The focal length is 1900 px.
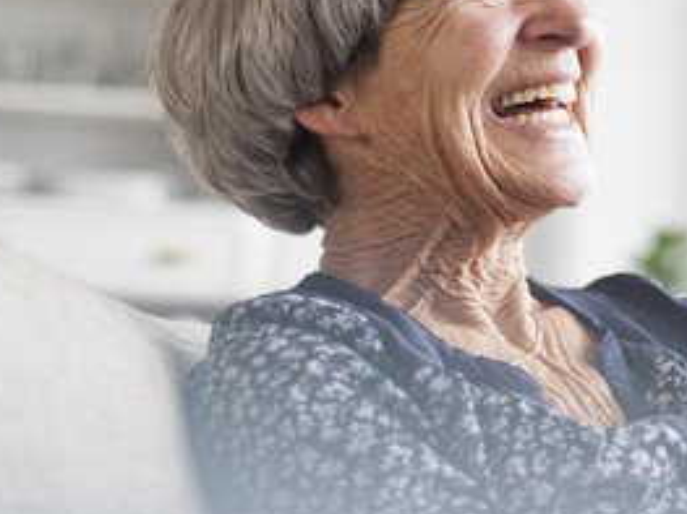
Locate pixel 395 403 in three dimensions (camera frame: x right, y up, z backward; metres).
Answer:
(0.03, -0.08, -1.08)

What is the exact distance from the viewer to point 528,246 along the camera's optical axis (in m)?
4.98

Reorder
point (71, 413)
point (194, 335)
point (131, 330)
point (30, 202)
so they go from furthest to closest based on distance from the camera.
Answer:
point (30, 202), point (194, 335), point (131, 330), point (71, 413)

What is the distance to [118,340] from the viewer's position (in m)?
0.95

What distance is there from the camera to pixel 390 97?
4.52 feet

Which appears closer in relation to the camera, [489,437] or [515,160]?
[489,437]

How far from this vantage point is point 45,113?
16.9 ft

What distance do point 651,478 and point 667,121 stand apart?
11.9 feet

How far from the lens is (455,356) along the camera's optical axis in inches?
47.4

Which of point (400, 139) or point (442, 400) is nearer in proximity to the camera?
point (442, 400)

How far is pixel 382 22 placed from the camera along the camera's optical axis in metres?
1.39

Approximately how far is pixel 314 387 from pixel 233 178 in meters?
0.42

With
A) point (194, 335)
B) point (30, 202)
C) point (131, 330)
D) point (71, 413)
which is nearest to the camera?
point (71, 413)

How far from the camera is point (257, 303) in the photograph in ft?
3.75

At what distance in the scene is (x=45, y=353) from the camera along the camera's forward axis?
82cm

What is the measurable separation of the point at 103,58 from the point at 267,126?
3.70 metres

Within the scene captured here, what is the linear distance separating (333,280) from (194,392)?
0.21 meters

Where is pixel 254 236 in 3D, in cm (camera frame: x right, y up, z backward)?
(-22, 5, -466)

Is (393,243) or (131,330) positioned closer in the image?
(131,330)

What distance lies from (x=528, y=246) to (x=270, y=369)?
13.0ft

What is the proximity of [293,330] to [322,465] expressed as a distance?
0.13 metres

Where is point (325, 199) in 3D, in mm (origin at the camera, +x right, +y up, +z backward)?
(-14, 44, -1451)

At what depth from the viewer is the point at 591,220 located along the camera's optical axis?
4.61 m
